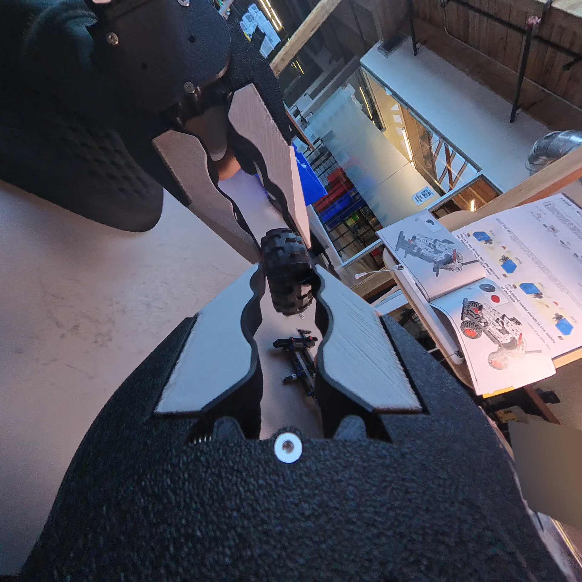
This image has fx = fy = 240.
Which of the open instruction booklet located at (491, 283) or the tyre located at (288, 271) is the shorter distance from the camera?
The tyre, I think.

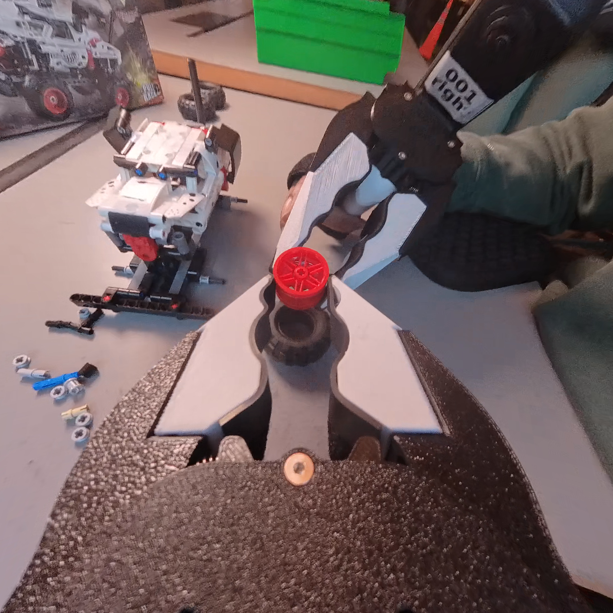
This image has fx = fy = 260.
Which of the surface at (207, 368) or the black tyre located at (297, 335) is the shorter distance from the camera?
The surface at (207, 368), I think.

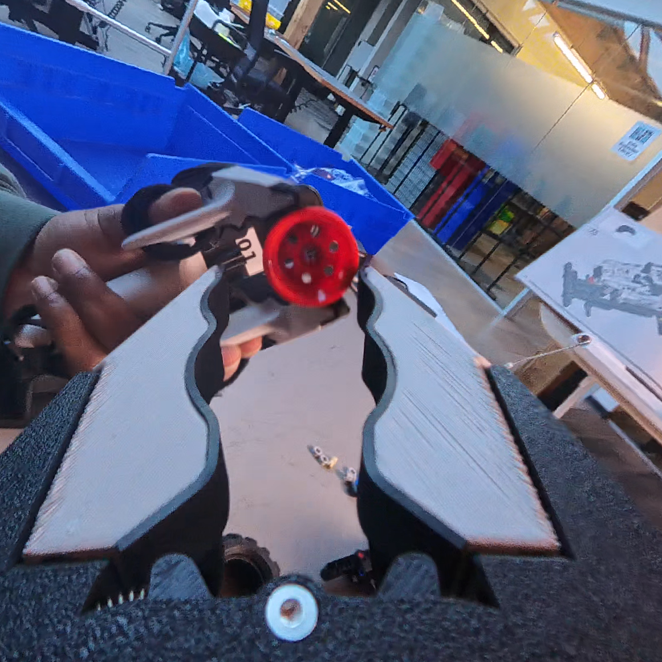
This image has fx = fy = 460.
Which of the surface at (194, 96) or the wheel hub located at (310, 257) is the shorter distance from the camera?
The wheel hub located at (310, 257), I think.

